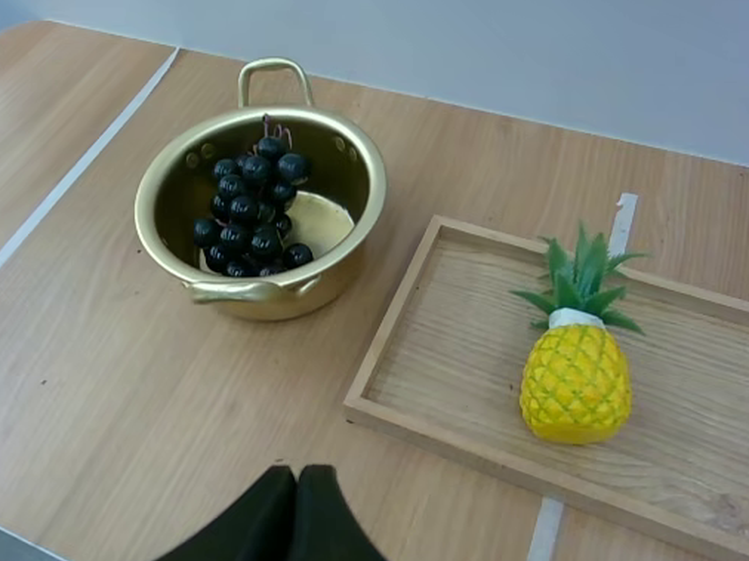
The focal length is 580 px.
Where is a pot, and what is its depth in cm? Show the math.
Pixel: (335, 210)
Endpoints: (191, 128), (347, 284)
Apparent size = √((347 − 191)² + (284 − 128)²) = 221 px
True size ≈ 16.0 cm
Depth = focal length × true size / apparent size = 580 × 16.0 / 221 = 42.0 cm
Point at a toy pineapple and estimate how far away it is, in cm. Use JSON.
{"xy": [575, 384], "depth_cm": 29.3}
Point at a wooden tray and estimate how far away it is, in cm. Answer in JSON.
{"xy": [717, 469], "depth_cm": 32.2}
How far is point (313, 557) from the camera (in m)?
0.08
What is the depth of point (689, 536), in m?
0.29
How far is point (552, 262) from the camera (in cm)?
33.9
